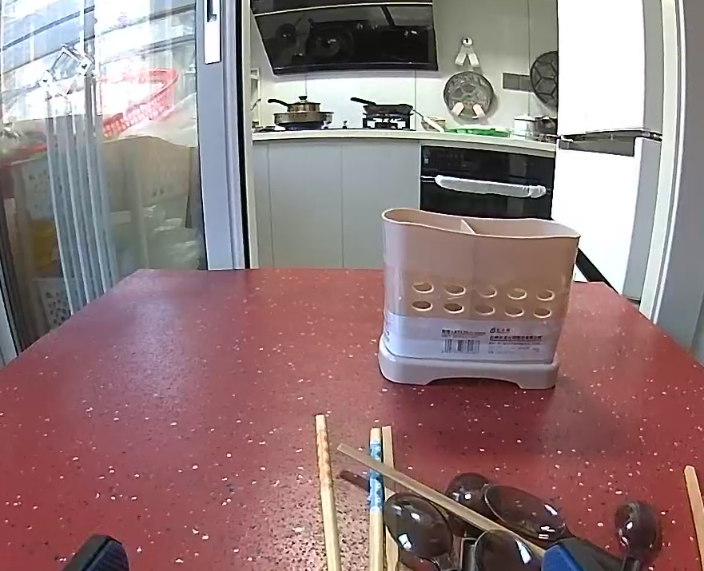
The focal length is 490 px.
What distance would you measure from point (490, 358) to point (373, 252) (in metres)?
1.852

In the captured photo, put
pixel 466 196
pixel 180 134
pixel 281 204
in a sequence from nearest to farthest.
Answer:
pixel 180 134 < pixel 466 196 < pixel 281 204

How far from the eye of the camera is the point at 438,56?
2.360 meters

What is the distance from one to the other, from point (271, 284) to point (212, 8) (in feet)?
1.504

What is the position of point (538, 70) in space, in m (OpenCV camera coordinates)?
(0.938, -1.151, 2.255)

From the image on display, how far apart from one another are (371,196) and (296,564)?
2.010 m

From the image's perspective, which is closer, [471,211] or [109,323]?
[109,323]

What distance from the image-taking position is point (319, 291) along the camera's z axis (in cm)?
63.2

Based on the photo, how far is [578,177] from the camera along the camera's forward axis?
1140 mm

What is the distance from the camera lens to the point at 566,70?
127.7 centimetres

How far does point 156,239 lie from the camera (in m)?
0.929

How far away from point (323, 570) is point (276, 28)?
2.784 metres

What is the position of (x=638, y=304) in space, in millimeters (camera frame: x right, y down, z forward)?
(471, 8, 720)

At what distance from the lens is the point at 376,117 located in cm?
228.7

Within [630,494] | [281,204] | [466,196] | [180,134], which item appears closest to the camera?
[630,494]

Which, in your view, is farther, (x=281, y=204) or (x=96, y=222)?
(x=281, y=204)

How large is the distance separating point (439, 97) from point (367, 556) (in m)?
2.513

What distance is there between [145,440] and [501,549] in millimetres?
246

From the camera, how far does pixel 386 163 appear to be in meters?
2.091

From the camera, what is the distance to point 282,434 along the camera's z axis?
323mm

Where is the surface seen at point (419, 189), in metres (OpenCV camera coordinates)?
(0.286, -0.419, 2.093)

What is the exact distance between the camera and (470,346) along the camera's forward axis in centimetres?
38.3

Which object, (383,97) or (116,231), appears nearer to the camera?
(116,231)
